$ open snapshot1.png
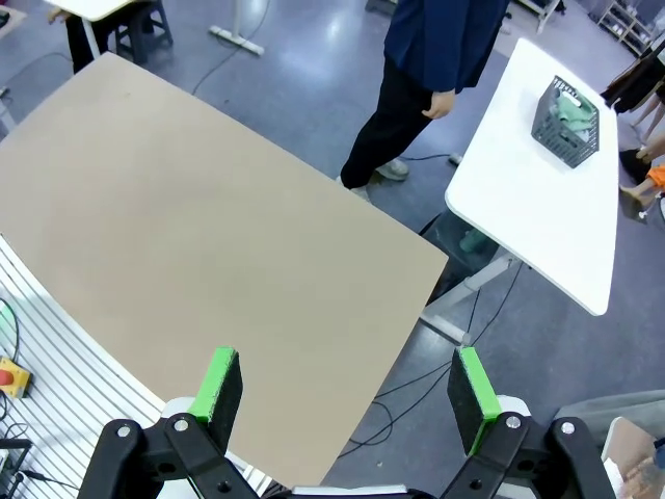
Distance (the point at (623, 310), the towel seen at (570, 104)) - 173.1 centimetres
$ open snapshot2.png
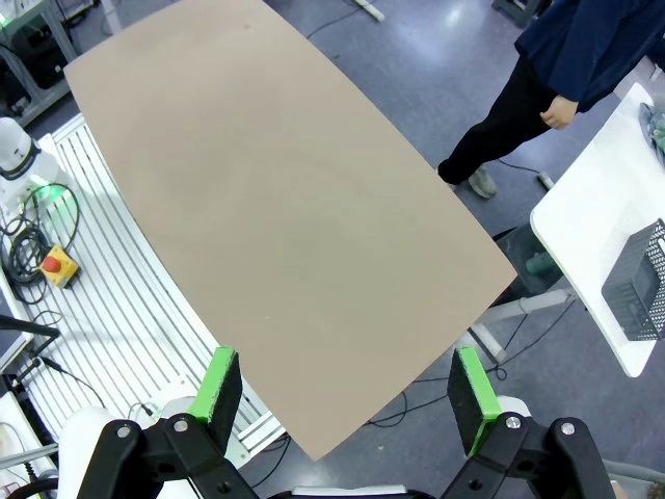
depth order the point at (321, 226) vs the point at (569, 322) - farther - the point at (569, 322)
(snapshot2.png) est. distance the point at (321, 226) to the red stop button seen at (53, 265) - 62.7 centimetres
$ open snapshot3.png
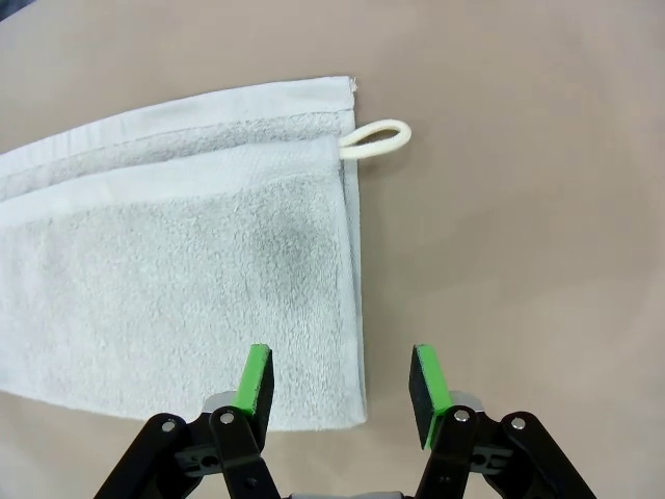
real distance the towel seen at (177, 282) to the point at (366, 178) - 11.6 centimetres
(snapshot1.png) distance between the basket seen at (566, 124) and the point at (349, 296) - 89.5 centimetres
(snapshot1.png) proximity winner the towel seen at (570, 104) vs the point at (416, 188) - the towel seen at (570, 104)
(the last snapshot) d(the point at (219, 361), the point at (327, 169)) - 12.2 centimetres
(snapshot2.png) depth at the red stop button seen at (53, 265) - 69.7 centimetres
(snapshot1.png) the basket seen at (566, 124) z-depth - 98.6 centimetres
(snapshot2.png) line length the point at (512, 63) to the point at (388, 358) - 248.4 centimetres
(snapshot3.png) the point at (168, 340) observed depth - 20.5 centimetres
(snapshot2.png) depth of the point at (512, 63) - 223.4 centimetres
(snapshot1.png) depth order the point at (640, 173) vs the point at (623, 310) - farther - the point at (640, 173)
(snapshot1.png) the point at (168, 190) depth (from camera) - 78.0 centimetres
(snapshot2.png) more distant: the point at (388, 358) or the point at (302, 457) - the point at (302, 457)
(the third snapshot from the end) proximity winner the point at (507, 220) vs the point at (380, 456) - the point at (507, 220)
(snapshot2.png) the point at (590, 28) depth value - 66.4 centimetres
